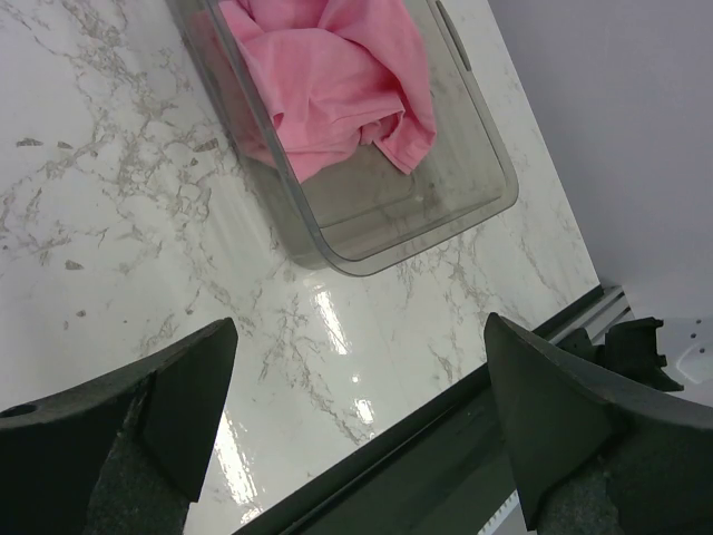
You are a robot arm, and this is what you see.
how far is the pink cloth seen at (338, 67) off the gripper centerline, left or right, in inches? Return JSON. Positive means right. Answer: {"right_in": -0.8}
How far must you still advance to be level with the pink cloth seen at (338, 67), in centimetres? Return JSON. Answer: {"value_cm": 30.7}
